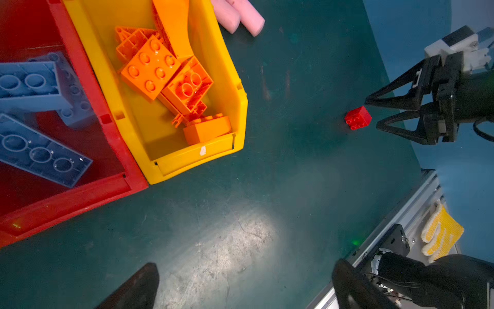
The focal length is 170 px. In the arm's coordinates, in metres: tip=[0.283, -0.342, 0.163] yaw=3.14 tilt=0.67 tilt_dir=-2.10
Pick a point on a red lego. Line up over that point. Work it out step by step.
Red lego: pixel (357, 118)
Where the gripper would land: (200, 218)
Error right in the picture ≈ 0.285 m
Error up in the picture ≈ 0.157 m
Picture right, in the arm's axes = (cos(yaw), sin(yaw)) = (cos(3.14), sin(3.14)) = (-1.000, 0.002)
Picture up, in the arm's axes = (-sin(yaw), cos(yaw)) = (-0.002, -1.000)
Move = error right × picture right + error up × picture up = 0.285 × (-1.000, 0.002) + 0.157 × (-0.002, -1.000) = (-0.285, -0.156) m
New position = tip + move = (0.283, -0.342) + (-0.285, -0.156) = (-0.002, -0.498) m
Distance to move = √((-0.285)² + (-0.156)²) = 0.325 m
Lined up already (within 0.02 m)? 0.325 ≥ 0.02, so no
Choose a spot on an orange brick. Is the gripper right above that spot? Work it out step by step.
Orange brick: pixel (153, 66)
Where the gripper would land: (200, 218)
Error right in the picture ≈ -0.057 m
Error up in the picture ≈ 0.147 m
Picture right, in the arm's axes = (cos(yaw), sin(yaw)) = (cos(3.14), sin(3.14)) = (-1.000, 0.002)
Picture up, in the arm's axes = (-sin(yaw), cos(yaw)) = (-0.002, -1.000)
Move = error right × picture right + error up × picture up = -0.057 × (-1.000, 0.002) + 0.147 × (-0.002, -1.000) = (0.057, -0.147) m
New position = tip + move = (0.283, -0.342) + (0.057, -0.147) = (0.340, -0.489) m
Distance to move = √(0.057² + (-0.147)²) = 0.158 m
Lined up (within 0.02 m)? 0.158 ≥ 0.02, so no
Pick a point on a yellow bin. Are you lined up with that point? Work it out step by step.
Yellow bin: pixel (150, 130)
Where the gripper would land: (200, 218)
Error right in the picture ≈ -0.064 m
Error up in the picture ≈ 0.104 m
Picture right, in the arm's axes = (cos(yaw), sin(yaw)) = (cos(3.14), sin(3.14)) = (-1.000, 0.002)
Picture up, in the arm's axes = (-sin(yaw), cos(yaw)) = (-0.002, -1.000)
Move = error right × picture right + error up × picture up = -0.064 × (-1.000, 0.002) + 0.104 × (-0.002, -1.000) = (0.064, -0.104) m
New position = tip + move = (0.283, -0.342) + (0.064, -0.104) = (0.347, -0.446) m
Distance to move = √(0.064² + (-0.104)²) = 0.122 m
Lined up (within 0.02 m)? 0.122 ≥ 0.02, so no
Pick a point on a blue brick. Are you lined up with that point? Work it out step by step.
Blue brick: pixel (62, 169)
Where the gripper would land: (200, 218)
Error right in the picture ≈ -0.133 m
Error up in the picture ≈ 0.057 m
Picture right, in the arm's axes = (cos(yaw), sin(yaw)) = (cos(3.14), sin(3.14)) = (-1.000, 0.002)
Picture up, in the arm's axes = (-sin(yaw), cos(yaw)) = (-0.002, -1.000)
Move = error right × picture right + error up × picture up = -0.133 × (-1.000, 0.002) + 0.057 × (-0.002, -1.000) = (0.133, -0.057) m
New position = tip + move = (0.283, -0.342) + (0.133, -0.057) = (0.416, -0.399) m
Distance to move = √(0.133² + (-0.057)²) = 0.145 m
Lined up (within 0.02 m)? 0.145 ≥ 0.02, so no
